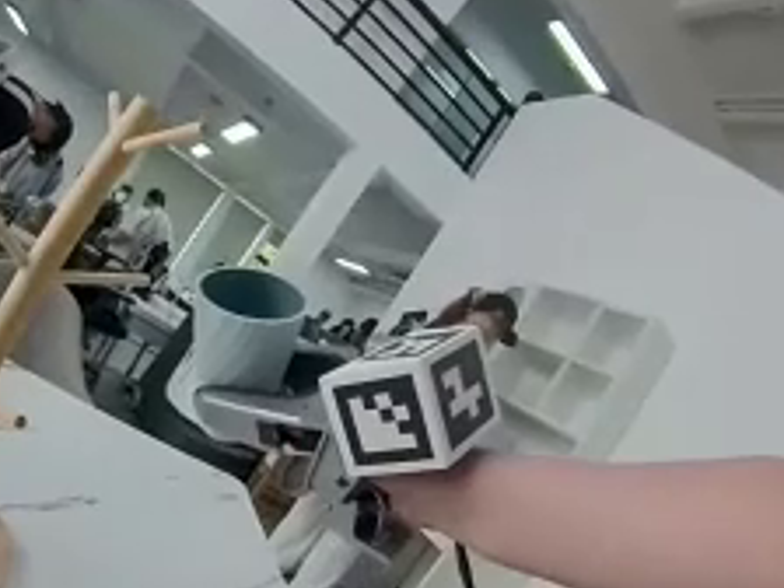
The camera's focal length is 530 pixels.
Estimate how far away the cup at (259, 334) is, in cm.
36.8
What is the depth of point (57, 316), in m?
1.128
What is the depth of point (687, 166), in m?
2.637
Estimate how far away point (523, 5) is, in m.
4.296
